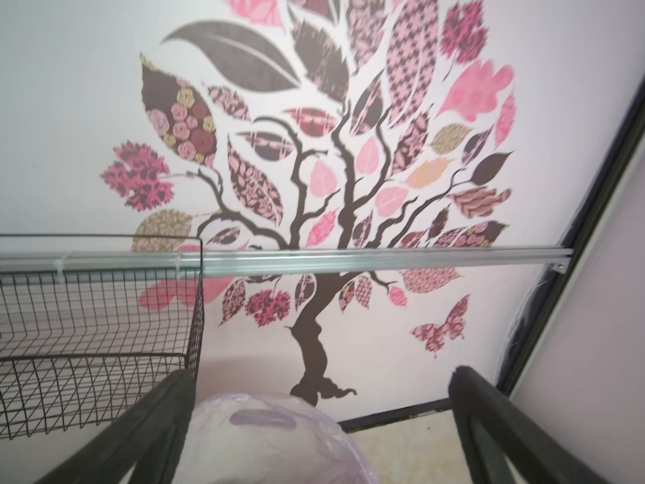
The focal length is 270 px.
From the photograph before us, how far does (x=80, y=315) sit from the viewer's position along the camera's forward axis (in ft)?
1.333

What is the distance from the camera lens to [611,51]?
1.601 ft

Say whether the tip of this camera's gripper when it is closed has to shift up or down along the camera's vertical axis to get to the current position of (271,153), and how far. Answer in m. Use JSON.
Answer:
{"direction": "up", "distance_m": 0.169}

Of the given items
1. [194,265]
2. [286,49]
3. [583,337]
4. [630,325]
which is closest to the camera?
[286,49]

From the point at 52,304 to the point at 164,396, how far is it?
18.11 inches

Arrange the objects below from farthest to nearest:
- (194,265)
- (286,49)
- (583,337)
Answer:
(583,337) → (194,265) → (286,49)

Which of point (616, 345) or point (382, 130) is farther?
point (616, 345)

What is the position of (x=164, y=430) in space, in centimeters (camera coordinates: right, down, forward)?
(-4.7, 5.2, 8.1)

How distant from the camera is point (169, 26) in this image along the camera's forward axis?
0.299 m

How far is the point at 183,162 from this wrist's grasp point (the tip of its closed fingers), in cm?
35.8

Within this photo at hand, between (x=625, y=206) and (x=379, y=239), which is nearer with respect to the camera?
(x=379, y=239)

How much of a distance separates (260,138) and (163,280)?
25.5 centimetres

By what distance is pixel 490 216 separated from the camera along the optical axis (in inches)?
22.82

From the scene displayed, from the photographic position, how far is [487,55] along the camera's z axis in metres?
0.426

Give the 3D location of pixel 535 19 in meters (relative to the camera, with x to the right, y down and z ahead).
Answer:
(0.343, -0.334, 0.424)

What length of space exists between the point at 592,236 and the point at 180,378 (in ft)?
2.857

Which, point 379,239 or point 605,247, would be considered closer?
point 379,239

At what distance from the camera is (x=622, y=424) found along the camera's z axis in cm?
60.6

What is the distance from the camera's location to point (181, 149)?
0.355m

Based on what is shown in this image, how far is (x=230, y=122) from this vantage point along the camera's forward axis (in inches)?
14.12

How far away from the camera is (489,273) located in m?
0.666

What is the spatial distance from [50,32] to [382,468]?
0.833 m

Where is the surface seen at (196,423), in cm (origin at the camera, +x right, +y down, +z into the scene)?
(-15.1, 20.2, 33.0)

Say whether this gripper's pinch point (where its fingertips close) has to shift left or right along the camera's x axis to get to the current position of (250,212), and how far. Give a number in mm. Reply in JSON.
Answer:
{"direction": "left", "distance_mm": 111}

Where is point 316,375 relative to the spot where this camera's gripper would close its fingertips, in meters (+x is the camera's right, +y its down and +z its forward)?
(-0.013, 0.235, 0.529)

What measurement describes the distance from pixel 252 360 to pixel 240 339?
5.9cm

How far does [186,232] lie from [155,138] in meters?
0.129
